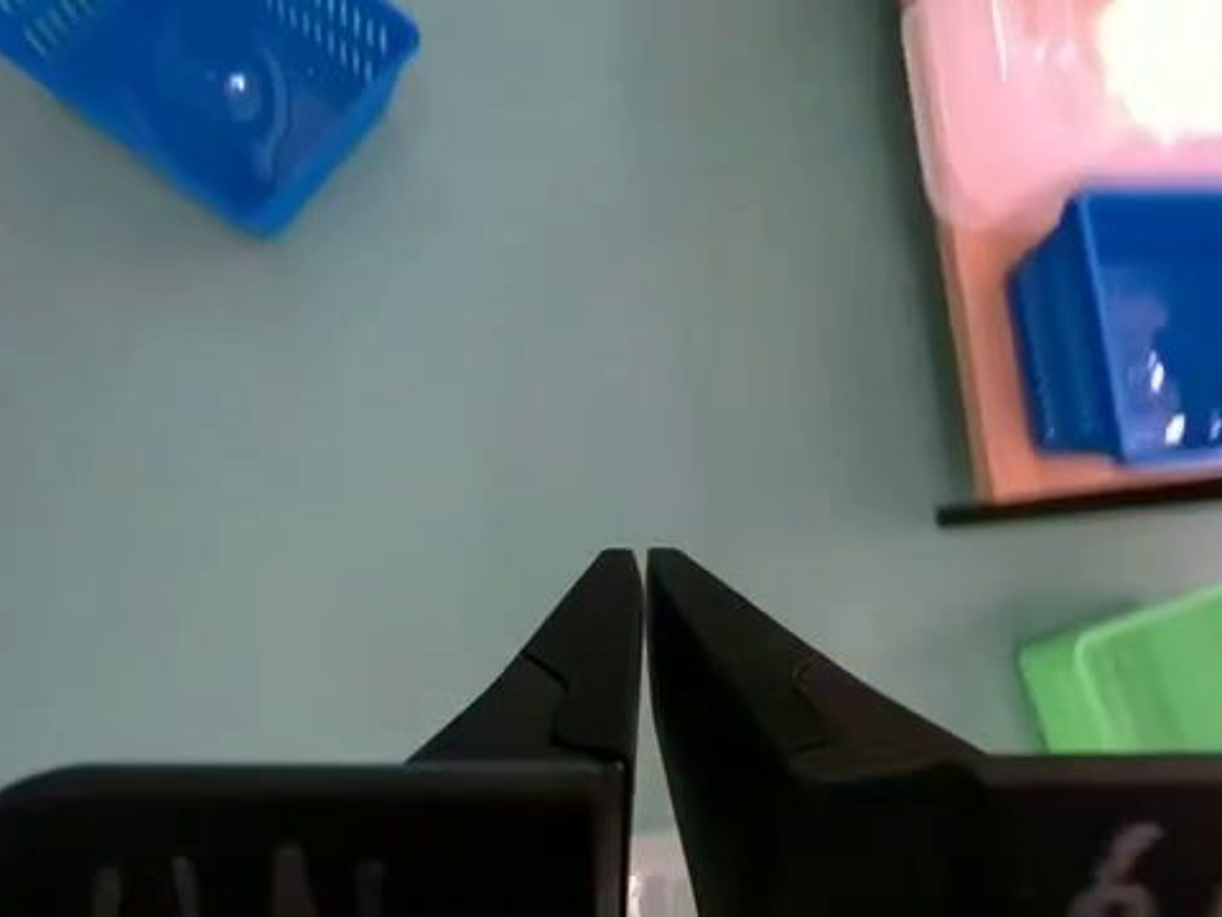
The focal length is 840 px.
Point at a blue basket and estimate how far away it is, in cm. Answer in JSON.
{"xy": [1205, 301], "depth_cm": 39.1}
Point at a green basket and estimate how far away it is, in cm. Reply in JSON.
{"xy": [1187, 676], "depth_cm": 39.7}
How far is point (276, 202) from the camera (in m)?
0.36
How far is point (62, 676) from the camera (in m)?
0.33
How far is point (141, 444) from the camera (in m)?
0.35
